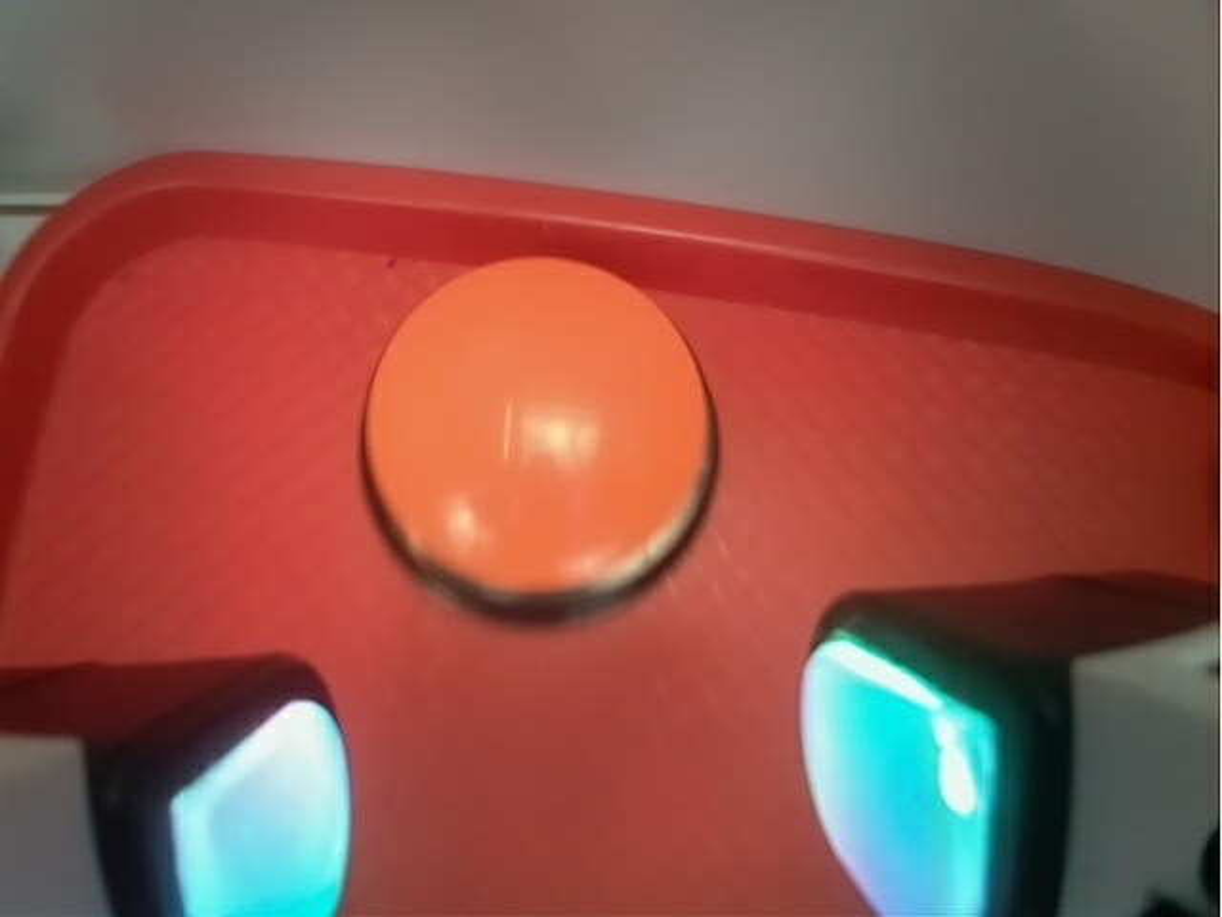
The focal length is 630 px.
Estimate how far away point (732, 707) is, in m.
0.150
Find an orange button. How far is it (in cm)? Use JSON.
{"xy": [535, 428], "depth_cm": 12.7}
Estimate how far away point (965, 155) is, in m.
0.146
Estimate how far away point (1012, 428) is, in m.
0.166
